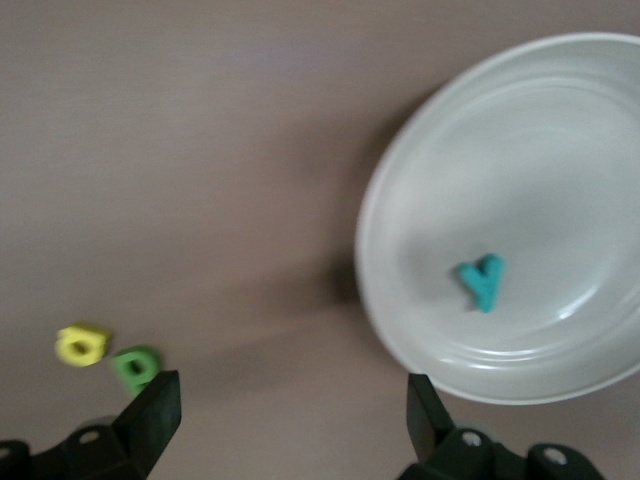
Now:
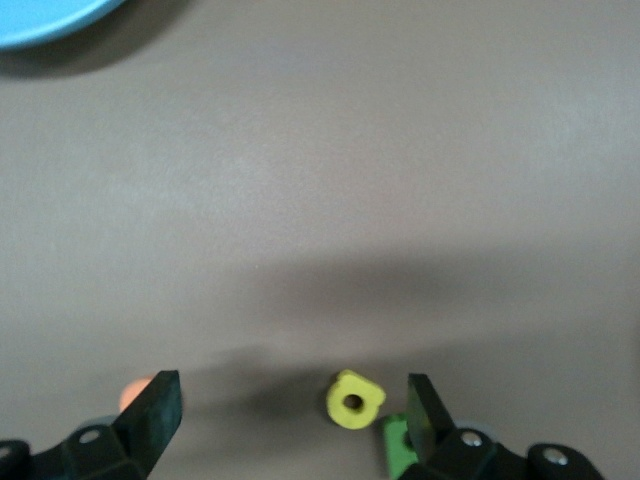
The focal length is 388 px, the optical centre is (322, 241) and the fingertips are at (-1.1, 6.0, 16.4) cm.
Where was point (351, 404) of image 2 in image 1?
[78, 348]
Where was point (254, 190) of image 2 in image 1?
out of view
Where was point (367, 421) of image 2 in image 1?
[95, 359]
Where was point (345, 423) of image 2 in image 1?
[75, 363]
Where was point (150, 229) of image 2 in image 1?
out of view
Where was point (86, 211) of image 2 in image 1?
out of view
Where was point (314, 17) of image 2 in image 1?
out of view
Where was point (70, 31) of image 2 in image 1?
out of view
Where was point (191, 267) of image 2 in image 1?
out of view
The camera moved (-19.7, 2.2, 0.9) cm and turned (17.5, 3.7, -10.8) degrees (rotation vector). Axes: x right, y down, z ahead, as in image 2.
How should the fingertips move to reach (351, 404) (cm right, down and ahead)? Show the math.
Match in image 1: (78, 348)
Lens distortion: small
Without the rotation = (78, 348) rotated by (-17.5, -3.7, 10.8) degrees = (-25, 438)
Parallax in x = -25 − 351 = -376 px
Pixels from centre = -25 − 322 = -347 px
Depth = (focal length × move right − pixels from centre × move ahead) ÷ parallax = (388 × (-19.7) − (-347) × 0.9) ÷ (-376) = (-7643.6 − (-312.3)) ÷ (-376) = -7331.3 ÷ (-376) = 19.5 cm
Right of the camera = (x − centre x) × depth ÷ focal length = (351 − 322) × 19.5 ÷ 388 = 1.5 cm
Down from the camera = (y − centre y) × depth ÷ focal length = (404 − 241) × 19.5 ÷ 388 = 8.2 cm
Offset = (right, down, depth) − fingertips = (1.5, 8.2, 19.5) − (-1.1, 6.0, 16.4) = (2.6, 2.2, 3.1) cm
If I closed now, would that point be between the fingertips? no
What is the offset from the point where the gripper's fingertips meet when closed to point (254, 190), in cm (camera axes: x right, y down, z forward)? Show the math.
Match in image 1: out of view, so can't triangulate
Estimated depth ≈ 19.3 cm
Right of the camera = (x − centre x) × depth ÷ focal length = (254 − 322) × 19.3 ÷ 388 = -3.4 cm
Down from the camera = (y − centre y) × depth ÷ focal length = (190 − 241) × 19.3 ÷ 388 = -2.5 cm
Offset = (right, down, depth) − fingertips = (-3.4, -2.5, 19.3) − (-1.1, 6.0, 16.4) = (-2.3, -8.5, 2.9) cm
If I closed now, would that point be between the fingertips? no
